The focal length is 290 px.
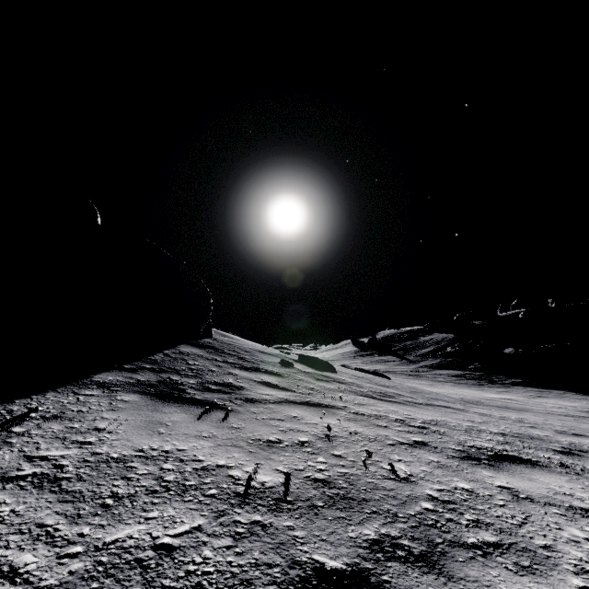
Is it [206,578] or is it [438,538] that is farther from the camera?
[438,538]

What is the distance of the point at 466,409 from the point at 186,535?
24.4 ft

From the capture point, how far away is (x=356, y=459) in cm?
232

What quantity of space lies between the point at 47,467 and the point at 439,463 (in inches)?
109

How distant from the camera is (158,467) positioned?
1795 millimetres

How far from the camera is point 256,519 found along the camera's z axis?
4.66ft

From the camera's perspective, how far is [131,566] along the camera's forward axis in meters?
1.06

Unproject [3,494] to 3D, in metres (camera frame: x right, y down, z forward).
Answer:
(-1.35, 0.93, 1.36)

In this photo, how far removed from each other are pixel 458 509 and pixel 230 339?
995 cm

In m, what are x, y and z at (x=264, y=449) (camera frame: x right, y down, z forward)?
(-0.23, 1.21, 2.29)

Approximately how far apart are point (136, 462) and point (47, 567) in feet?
2.74

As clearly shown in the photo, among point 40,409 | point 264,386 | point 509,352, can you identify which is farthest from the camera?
point 509,352

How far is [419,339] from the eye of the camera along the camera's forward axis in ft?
177

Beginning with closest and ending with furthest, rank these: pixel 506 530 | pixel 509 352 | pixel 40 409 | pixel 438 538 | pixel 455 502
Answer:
pixel 438 538
pixel 506 530
pixel 455 502
pixel 40 409
pixel 509 352

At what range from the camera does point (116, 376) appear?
390cm

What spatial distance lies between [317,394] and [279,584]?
428 cm

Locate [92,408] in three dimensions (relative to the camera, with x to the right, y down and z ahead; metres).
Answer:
(-1.88, 1.06, 2.75)

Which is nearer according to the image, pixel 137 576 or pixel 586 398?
pixel 137 576

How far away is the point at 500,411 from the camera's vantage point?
8.10 metres

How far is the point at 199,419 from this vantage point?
2.83 meters

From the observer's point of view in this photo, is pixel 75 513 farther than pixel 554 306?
No

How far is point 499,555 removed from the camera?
1.38 metres

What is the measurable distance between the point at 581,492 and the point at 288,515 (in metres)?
2.44
